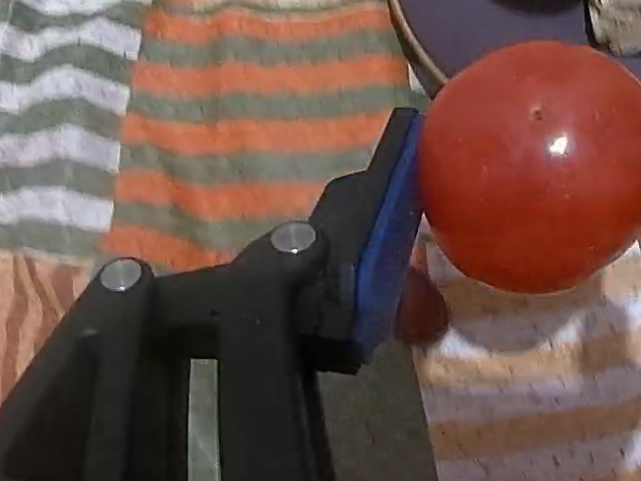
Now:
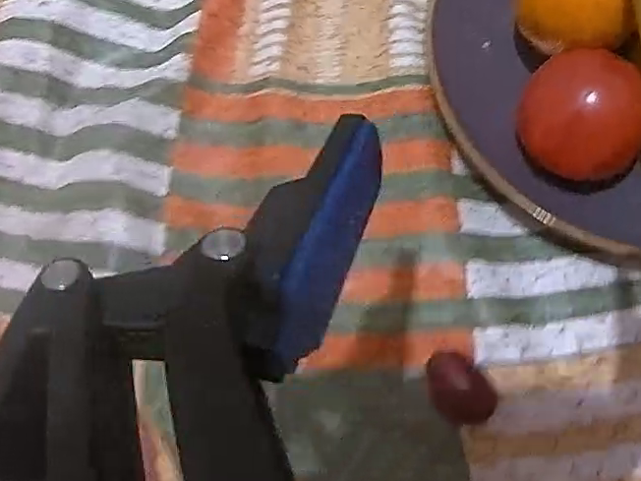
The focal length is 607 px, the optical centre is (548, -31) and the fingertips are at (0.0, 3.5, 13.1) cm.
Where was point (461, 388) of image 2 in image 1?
[412, 305]
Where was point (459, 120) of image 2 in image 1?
[417, 37]
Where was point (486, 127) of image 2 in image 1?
[443, 43]
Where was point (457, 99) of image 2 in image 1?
[415, 18]
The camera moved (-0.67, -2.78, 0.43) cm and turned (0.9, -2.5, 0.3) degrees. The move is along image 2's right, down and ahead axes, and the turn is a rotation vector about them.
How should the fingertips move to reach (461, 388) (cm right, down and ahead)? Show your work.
In image 1: (412, 305)
Lens distortion: too large to triangulate
Estimated depth ≈ 15.4 cm
Right of the camera ≈ -2.7 cm
Down from the camera ≈ 13.0 cm
Offset = (right, down, depth) − fingertips = (-2.7, 13.0, 15.4) − (0.0, 3.5, 13.1) = (-2.7, 9.5, 2.3) cm
Between the fingers? no
